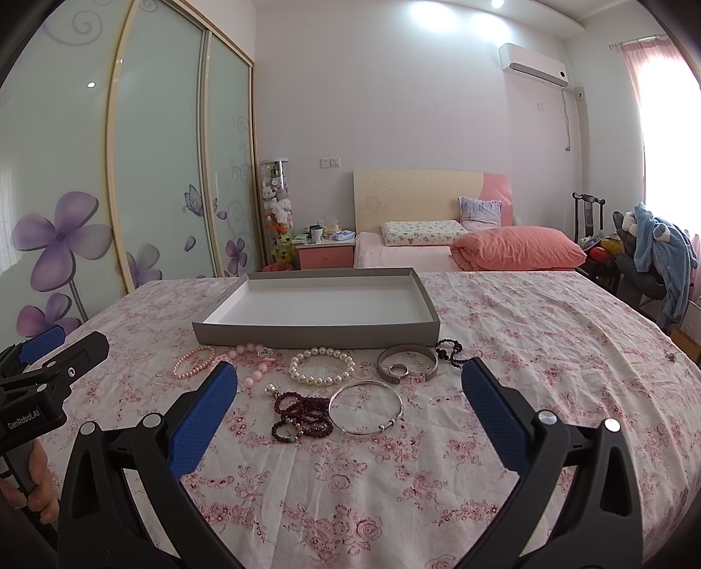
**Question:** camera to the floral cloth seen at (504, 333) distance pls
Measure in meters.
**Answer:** 0.321 m

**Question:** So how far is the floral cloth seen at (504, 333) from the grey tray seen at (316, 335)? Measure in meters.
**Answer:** 0.250 m

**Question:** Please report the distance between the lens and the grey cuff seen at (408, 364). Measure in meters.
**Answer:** 0.285 m

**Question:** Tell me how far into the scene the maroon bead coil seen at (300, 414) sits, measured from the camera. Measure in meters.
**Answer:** 0.221 m

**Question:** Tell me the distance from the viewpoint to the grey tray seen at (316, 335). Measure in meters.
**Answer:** 0.311 m

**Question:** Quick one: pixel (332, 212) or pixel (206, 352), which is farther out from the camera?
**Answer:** Pixel (332, 212)

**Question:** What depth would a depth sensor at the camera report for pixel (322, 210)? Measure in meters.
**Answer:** 2.332 m

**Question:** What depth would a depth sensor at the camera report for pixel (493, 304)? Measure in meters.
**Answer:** 0.396 m

